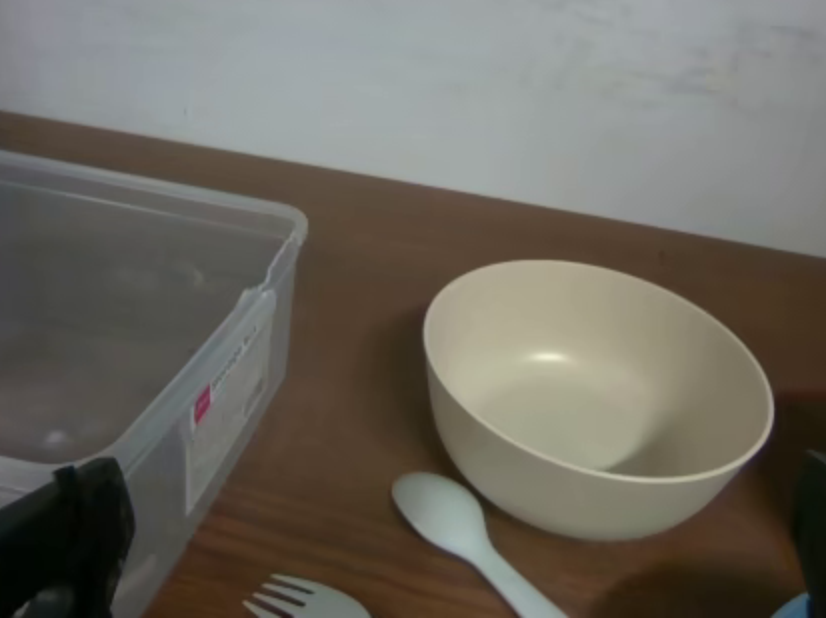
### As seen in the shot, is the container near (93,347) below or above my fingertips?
Above

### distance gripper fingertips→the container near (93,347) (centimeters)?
34 cm

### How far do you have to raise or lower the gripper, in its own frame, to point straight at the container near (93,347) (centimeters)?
13 cm down

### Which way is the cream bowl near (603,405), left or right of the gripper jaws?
Right

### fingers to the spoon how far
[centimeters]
21 cm

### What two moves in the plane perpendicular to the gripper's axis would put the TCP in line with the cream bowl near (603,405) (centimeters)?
9 cm right, 16 cm down

